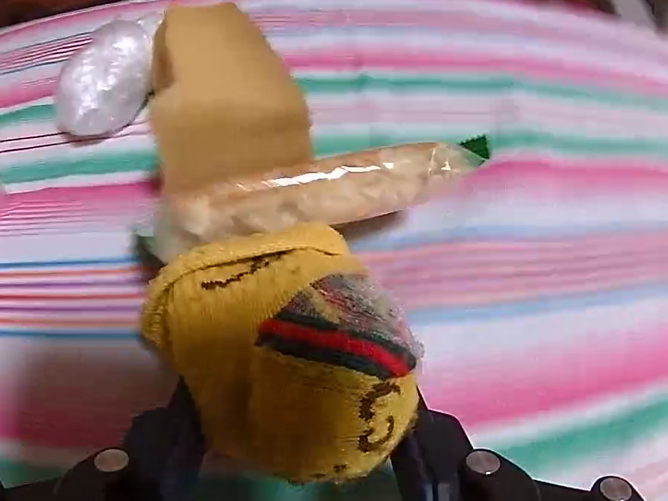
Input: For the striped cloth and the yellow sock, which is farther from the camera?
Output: Of the pair the striped cloth and the yellow sock, the one farther out is the striped cloth.
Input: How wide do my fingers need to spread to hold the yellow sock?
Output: The width of the yellow sock is 4.5 cm.
